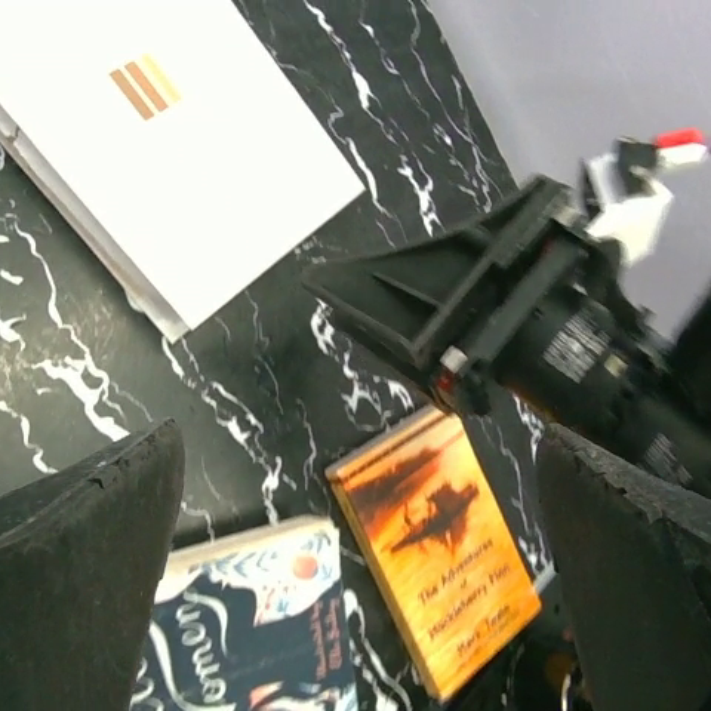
Q1. If a scanner bar swept this photo starting at its right side, which would it pass over later, the dark blue patterned book at (246, 648) or the thin orange book at (412, 489)?
A1. the dark blue patterned book

Q2. Of the two ends of the x-interval covering the dark blue patterned book at (246, 648) and the thin orange book at (412, 489), which, left or right, is set by the dark blue patterned book at (246, 648)?
A2. left

